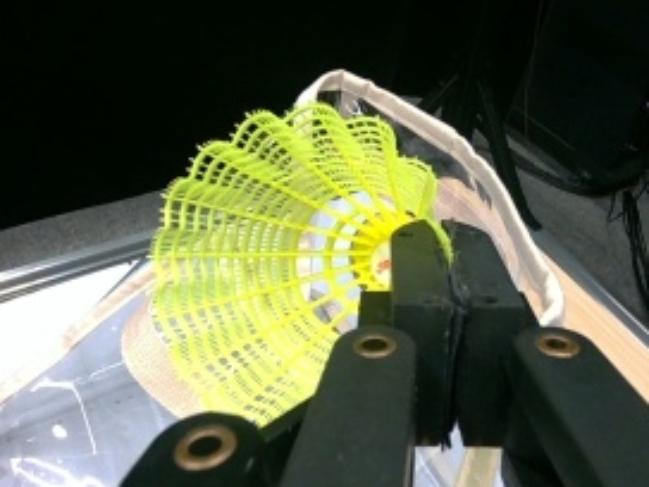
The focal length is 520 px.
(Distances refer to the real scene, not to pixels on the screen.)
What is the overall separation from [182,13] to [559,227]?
109.7 centimetres

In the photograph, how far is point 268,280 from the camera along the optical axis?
0.577ft

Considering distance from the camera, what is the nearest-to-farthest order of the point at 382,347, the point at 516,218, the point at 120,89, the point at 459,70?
the point at 382,347 → the point at 516,218 → the point at 120,89 → the point at 459,70

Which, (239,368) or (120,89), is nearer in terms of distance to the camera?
(239,368)

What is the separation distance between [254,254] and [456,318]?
4.00 inches

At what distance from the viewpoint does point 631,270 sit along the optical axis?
1293mm

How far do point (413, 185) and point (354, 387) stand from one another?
0.107 meters

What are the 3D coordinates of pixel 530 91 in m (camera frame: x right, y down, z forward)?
(0.640, -0.470, 1.528)

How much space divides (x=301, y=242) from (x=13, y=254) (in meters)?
1.275

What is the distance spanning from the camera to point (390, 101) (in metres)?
0.265

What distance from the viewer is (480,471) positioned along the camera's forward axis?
0.123 m

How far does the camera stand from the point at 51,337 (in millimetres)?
391

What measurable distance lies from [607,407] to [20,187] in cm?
134.4

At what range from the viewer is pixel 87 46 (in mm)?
1065

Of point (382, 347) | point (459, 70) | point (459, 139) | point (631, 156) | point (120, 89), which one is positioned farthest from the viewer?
point (631, 156)

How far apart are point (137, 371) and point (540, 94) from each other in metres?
1.556

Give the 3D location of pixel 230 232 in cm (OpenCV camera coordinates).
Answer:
(-3.0, -0.4, 17.5)

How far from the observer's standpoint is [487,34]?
4.036ft

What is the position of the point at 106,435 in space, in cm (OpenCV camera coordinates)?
(-13.2, 11.8, 34.0)

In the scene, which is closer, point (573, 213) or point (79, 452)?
point (79, 452)

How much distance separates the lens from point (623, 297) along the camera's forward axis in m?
1.237

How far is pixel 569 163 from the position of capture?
60.65 inches

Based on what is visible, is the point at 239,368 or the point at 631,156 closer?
the point at 239,368
